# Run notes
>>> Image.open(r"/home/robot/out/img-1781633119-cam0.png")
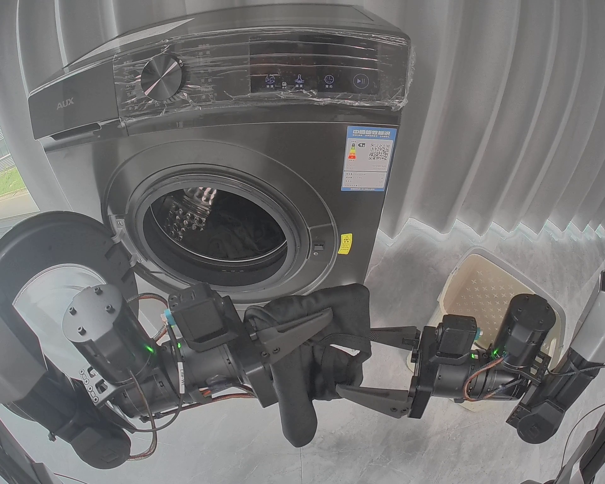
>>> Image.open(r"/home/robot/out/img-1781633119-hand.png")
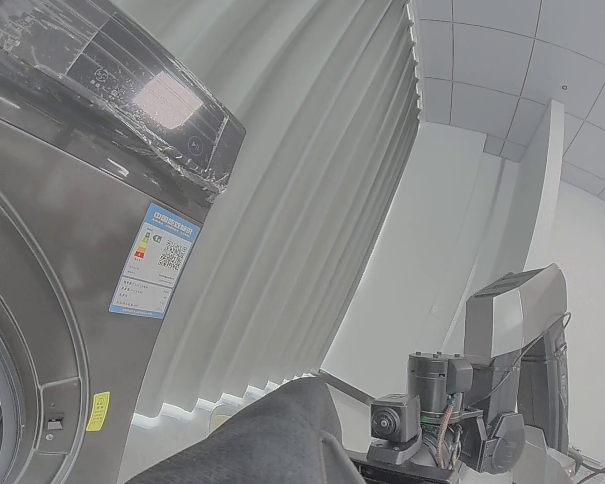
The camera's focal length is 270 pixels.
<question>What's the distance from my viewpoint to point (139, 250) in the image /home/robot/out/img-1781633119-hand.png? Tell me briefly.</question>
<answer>0.7 feet.</answer>
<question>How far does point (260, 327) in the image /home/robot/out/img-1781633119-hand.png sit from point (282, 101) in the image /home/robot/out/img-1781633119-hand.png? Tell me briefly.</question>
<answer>~3.3 feet</answer>
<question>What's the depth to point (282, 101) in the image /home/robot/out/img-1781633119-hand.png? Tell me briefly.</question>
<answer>I'd say 3.1 feet.</answer>
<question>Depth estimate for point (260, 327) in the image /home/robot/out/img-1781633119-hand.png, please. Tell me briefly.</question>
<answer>I'd say 4.1 feet.</answer>
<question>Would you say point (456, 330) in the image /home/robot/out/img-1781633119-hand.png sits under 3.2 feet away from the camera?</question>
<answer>No.</answer>
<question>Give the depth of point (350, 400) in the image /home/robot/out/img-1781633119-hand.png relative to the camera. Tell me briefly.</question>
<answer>Looks like 6.8 feet.</answer>
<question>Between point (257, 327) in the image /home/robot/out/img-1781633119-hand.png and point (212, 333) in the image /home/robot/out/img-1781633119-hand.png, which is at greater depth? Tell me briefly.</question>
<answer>Point (257, 327) in the image /home/robot/out/img-1781633119-hand.png is further.</answer>
